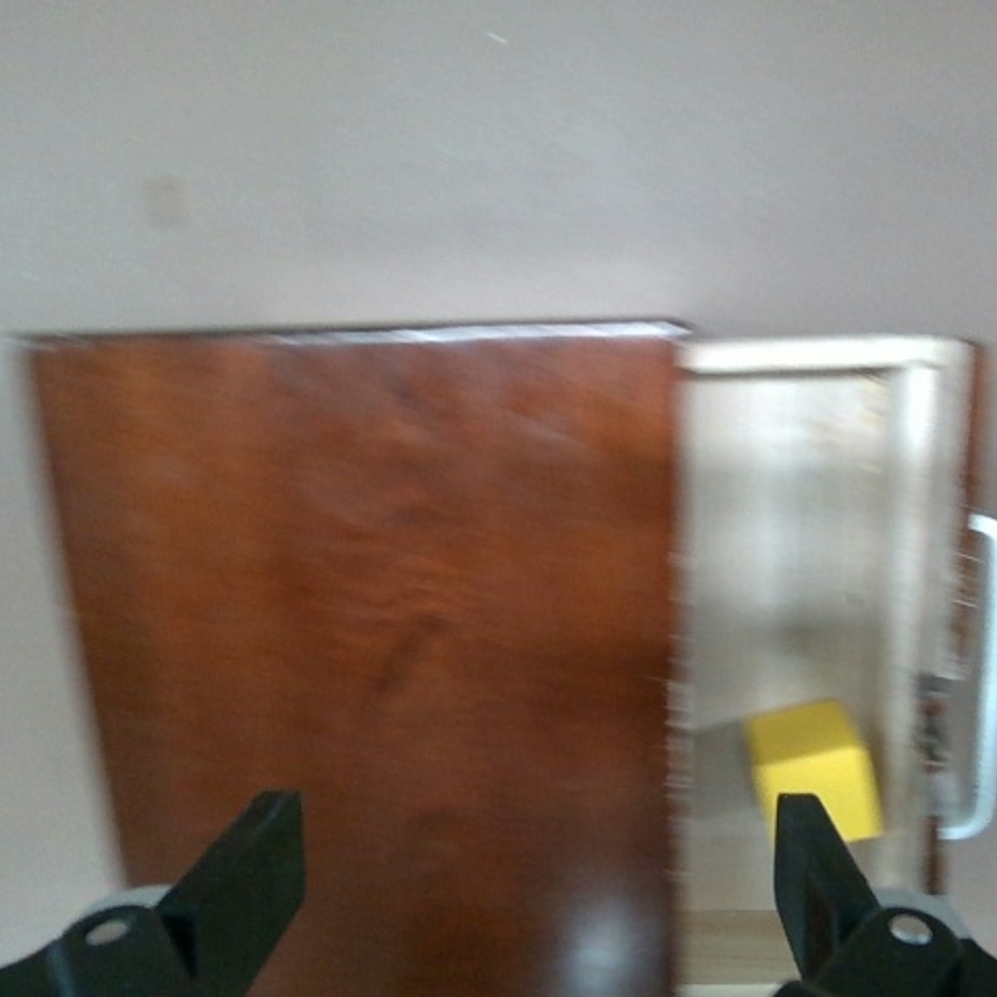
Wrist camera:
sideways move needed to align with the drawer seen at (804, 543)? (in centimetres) From here, 13.4 cm right.
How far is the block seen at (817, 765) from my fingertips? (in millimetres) Around 260 mm to the block seen at (817, 765).
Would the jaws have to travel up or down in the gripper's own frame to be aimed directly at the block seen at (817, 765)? It's down in the gripper's frame.
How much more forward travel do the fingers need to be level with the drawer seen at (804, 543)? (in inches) Approx. 12.1 in.
